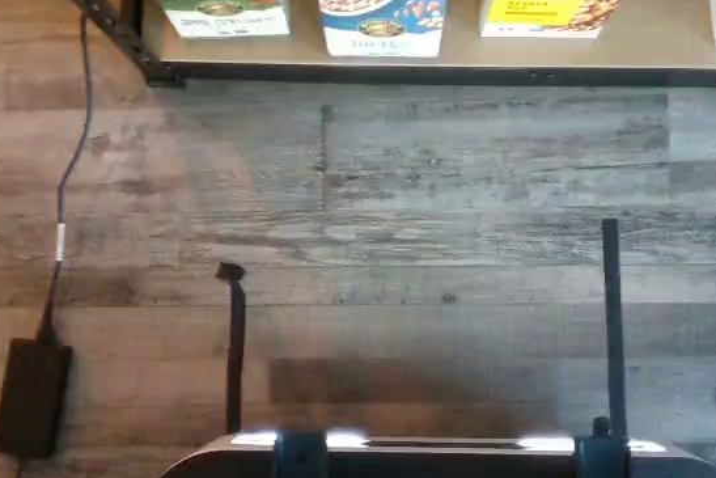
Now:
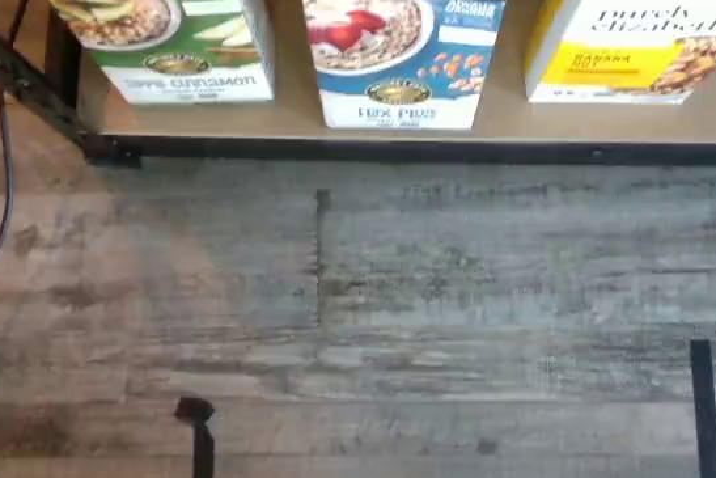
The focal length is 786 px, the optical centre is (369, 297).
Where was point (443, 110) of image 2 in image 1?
[414, 42]
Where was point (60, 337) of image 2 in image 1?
[129, 217]
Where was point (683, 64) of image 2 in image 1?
[588, 8]
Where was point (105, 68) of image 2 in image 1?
[167, 11]
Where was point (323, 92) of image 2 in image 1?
[327, 28]
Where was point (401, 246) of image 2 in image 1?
[386, 149]
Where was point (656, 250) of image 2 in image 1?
[579, 152]
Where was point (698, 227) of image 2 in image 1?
[612, 133]
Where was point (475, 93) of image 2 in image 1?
[438, 29]
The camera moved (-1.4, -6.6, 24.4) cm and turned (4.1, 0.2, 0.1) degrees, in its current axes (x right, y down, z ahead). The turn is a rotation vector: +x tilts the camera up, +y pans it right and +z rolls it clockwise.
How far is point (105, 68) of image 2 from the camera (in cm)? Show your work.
Match in image 1: (167, 11)
Lens distortion: small
Without the rotation = (167, 11) rotated by (-4.1, -0.2, -0.1) degrees = (168, 73)
Disparity in x = 168 - 105 = 63 px
Pixels from centre = 168 - 369 = -201 px
Depth = (focal length * move right - pixels from centre * move ahead) / disparity = (786 * (-1.4) - (-201) * 24.4) / 63 = (-1100.4 - (-4904.4)) / 63 = 3804 / 63 = 60.4 cm
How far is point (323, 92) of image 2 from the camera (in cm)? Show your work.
Match in image 1: (327, 28)
Lens distortion: small
Without the rotation = (327, 28) rotated by (-4.1, -0.2, -0.1) degrees = (325, 89)
Disparity in y = 89 - 92 = -3 px, too small to triangulate
Depth by eye ~ 59.8 cm
